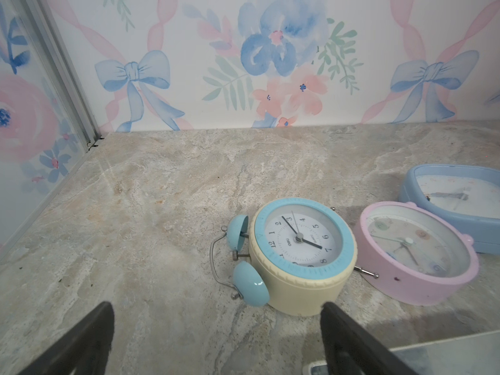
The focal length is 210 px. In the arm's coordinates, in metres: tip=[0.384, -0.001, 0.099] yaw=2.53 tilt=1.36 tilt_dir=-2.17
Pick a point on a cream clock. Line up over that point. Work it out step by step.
Cream clock: at (302, 256)
Where the gripper would land: (228, 367)
Gap right in the image ≈ 0.060 m
Gap up in the image ≈ 0.056 m
Image right, in the arm's axes = (cos(yaw), sin(yaw)) = (cos(2.53), sin(2.53)) = (-0.819, 0.574)
Image up, in the arm's axes = (-sin(yaw), cos(yaw)) = (-0.574, -0.819)
Move = gap right · image right + gap up · image up = 0.060 · (-0.819, 0.574) + 0.056 · (-0.574, -0.819) = (-0.081, -0.011) m
Target = tip + move = (0.384, -0.001) + (-0.081, -0.011) = (0.303, -0.012) m
Length of the move = √((-0.081)² + (-0.011)²) = 0.082 m
Lined up already (within 0.02 m)? 0.082 ≥ 0.02, so no
